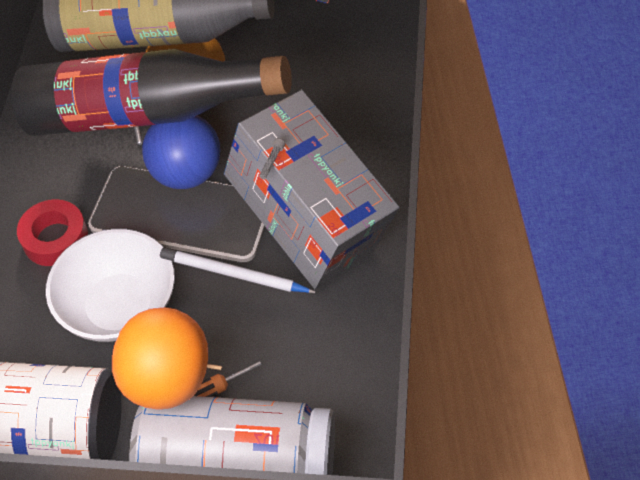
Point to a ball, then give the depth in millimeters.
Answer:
(181,152), 908 millimeters

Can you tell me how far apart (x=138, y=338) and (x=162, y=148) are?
22.7 cm

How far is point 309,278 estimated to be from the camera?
2.924 ft

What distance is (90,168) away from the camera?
0.987m

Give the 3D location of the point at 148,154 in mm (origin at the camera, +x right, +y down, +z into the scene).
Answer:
(-145, -72, 920)

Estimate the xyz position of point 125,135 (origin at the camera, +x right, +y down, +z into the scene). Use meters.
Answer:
(-0.180, -0.097, 1.007)

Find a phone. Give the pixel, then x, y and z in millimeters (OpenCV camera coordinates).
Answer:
(179, 215), at (-122, -21, 943)

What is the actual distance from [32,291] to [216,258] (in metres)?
0.157

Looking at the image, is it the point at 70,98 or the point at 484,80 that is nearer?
the point at 70,98

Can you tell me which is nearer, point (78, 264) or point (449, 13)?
point (78, 264)

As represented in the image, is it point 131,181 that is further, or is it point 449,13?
point 449,13

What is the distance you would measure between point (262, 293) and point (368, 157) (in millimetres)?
167

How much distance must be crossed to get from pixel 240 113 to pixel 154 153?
12.8cm

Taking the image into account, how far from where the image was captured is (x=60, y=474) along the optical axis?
2.174 feet

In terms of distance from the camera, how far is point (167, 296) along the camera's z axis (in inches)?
34.12

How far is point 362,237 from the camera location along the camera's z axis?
2.801ft

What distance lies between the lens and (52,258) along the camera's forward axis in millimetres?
921

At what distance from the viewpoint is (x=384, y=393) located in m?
0.849

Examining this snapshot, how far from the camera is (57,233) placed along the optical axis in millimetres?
949
